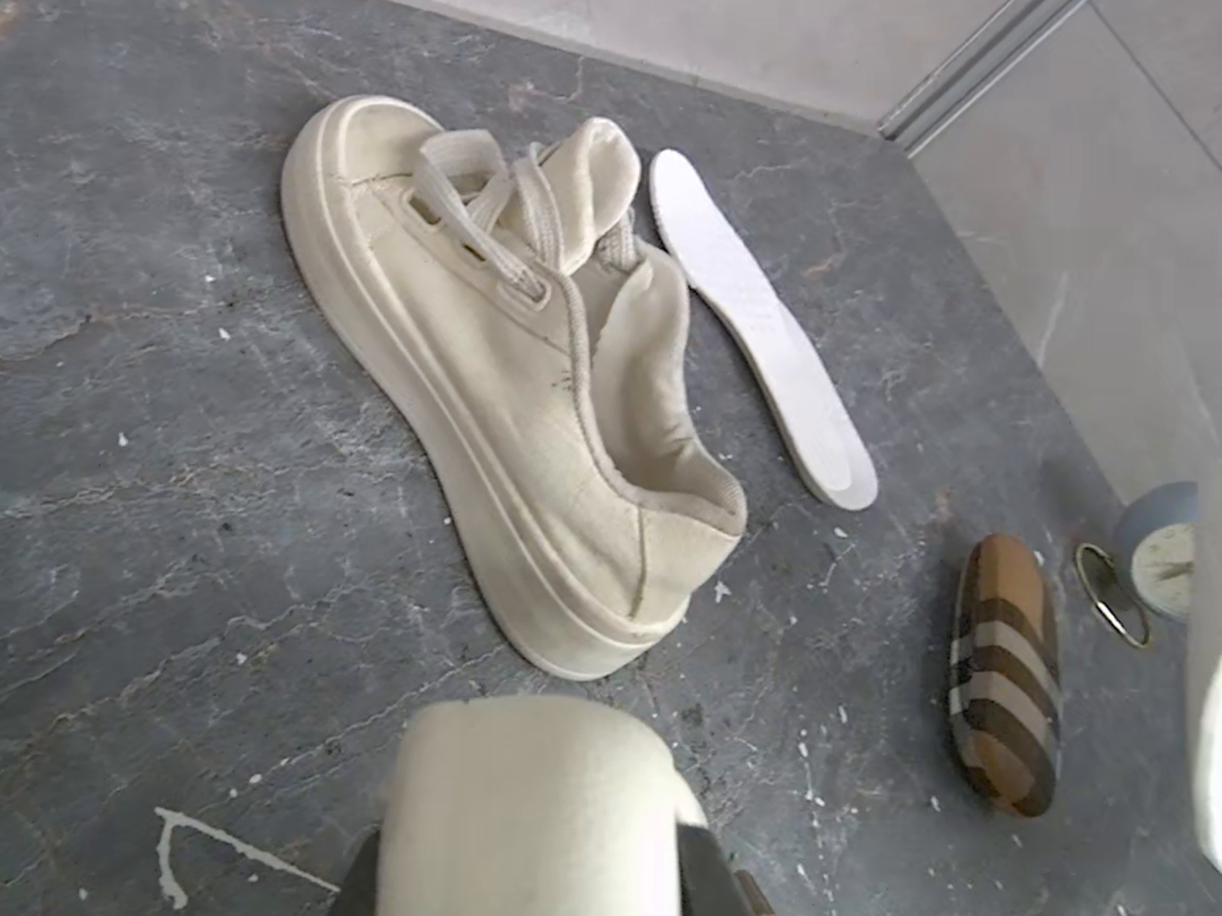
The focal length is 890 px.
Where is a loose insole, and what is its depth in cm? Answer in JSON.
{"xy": [765, 323], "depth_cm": 54.2}
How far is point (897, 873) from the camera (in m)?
0.388
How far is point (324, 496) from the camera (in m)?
0.327
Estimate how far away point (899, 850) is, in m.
0.395
